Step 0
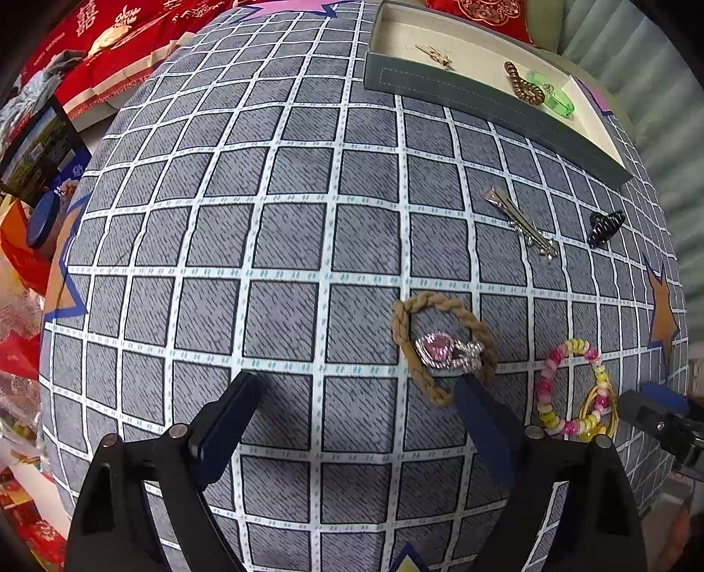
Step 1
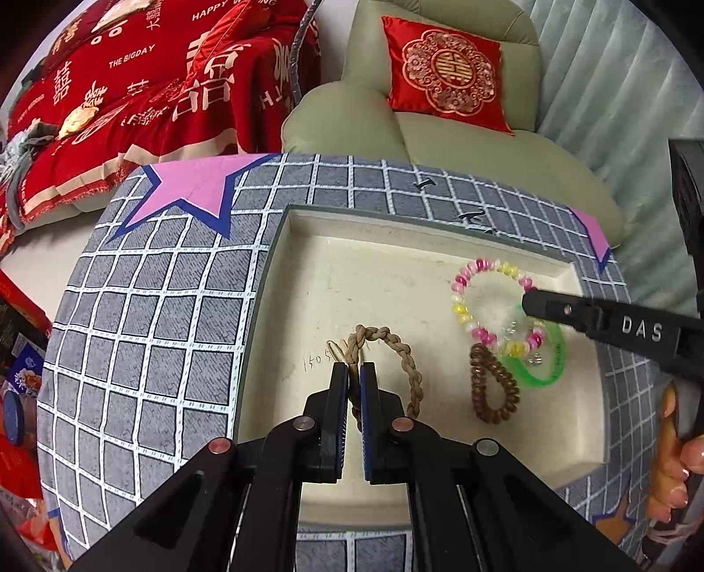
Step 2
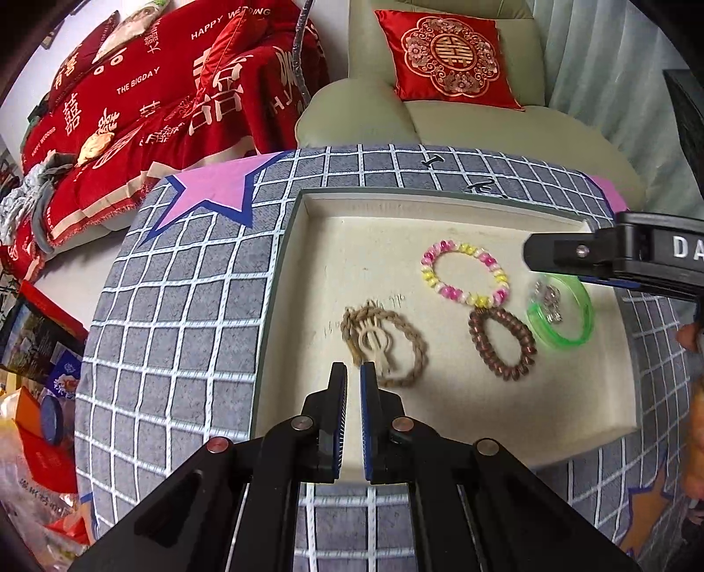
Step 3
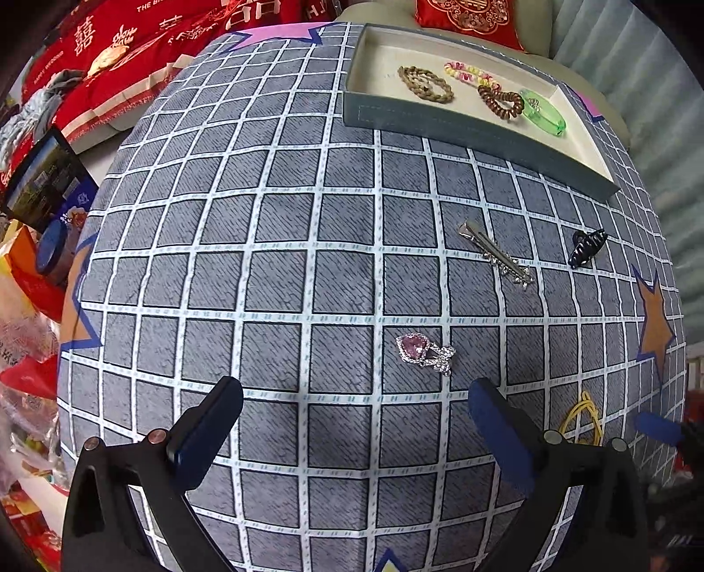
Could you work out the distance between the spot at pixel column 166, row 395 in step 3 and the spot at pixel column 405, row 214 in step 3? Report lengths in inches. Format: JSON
{"result_in": 7.5}
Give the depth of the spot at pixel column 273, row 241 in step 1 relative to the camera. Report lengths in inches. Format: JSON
{"result_in": 7.1}
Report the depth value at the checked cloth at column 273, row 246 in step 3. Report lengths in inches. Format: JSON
{"result_in": 6.1}
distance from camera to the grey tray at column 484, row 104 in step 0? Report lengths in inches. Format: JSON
{"result_in": 6.0}
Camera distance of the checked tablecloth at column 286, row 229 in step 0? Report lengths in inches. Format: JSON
{"result_in": 5.2}
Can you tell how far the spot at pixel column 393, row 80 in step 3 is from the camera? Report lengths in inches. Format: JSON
{"result_in": 8.1}
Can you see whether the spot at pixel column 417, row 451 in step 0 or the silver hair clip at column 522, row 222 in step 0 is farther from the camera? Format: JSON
{"result": "silver hair clip at column 522, row 222 in step 0"}
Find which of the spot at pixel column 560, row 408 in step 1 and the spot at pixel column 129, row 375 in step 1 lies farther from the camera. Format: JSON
{"result": "spot at pixel column 560, row 408 in step 1"}
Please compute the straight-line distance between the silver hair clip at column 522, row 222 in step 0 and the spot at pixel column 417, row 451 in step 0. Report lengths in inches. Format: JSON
{"result_in": 5.8}
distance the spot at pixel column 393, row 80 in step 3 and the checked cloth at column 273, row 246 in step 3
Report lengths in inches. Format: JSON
{"result_in": 8.5}
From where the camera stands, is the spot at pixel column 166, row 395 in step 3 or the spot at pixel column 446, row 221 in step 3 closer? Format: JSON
{"result": "spot at pixel column 166, row 395 in step 3"}
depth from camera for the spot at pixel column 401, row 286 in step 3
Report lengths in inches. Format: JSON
{"result_in": 6.1}
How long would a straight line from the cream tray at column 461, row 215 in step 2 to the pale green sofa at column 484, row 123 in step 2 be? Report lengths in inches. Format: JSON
{"result_in": 21.0}
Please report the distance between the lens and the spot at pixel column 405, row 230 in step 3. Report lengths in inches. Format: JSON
{"result_in": 6.5}
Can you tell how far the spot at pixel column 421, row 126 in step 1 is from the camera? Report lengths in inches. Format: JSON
{"result_in": 22.7}
